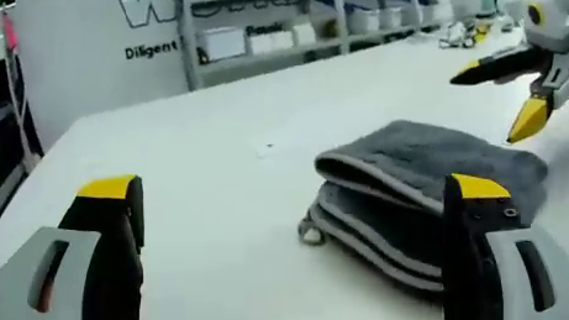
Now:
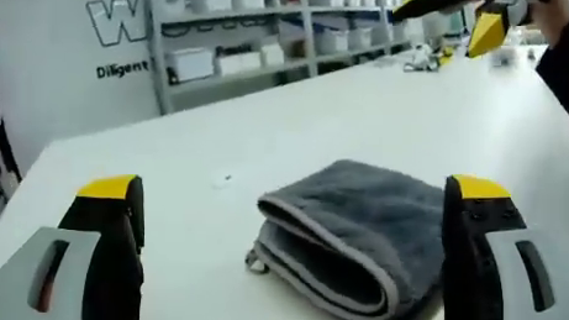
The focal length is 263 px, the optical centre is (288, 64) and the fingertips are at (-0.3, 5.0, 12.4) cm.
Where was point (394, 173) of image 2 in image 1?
[456, 132]
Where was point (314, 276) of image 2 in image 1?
[385, 239]
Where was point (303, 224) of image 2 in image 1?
[376, 178]
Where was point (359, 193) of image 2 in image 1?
[427, 149]
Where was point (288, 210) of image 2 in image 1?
[357, 165]
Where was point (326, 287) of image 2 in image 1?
[400, 252]
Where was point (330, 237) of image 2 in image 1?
[407, 190]
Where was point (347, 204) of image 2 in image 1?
[415, 160]
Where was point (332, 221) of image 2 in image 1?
[406, 175]
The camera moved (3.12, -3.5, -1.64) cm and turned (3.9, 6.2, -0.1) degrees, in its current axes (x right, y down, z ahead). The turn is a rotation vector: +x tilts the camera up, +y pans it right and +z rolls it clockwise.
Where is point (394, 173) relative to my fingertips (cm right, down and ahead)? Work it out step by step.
Match in image 1: (456, 132)
Lens distortion: too large to triangulate
Estimated depth ≈ 26.1 cm
Right of the camera ≈ 12.0 cm
Down from the camera ≈ 12.3 cm
Offset = (right, down, depth) − fingertips = (12.0, 12.3, 26.1) − (-0.3, 5.0, 12.4) = (12.3, 7.3, 13.7) cm
If I closed now, would that point be between the fingertips? no
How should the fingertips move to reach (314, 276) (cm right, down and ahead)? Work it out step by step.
Match in image 1: (385, 239)
Lens distortion: too large to triangulate
Estimated depth ≈ 15.5 cm
Right of the camera ≈ 2.0 cm
Down from the camera ≈ 16.6 cm
Offset = (right, down, depth) − fingertips = (2.0, 16.6, 15.5) − (-0.3, 5.0, 12.4) = (2.3, 11.6, 3.1) cm
If I closed now, would that point be between the fingertips? no
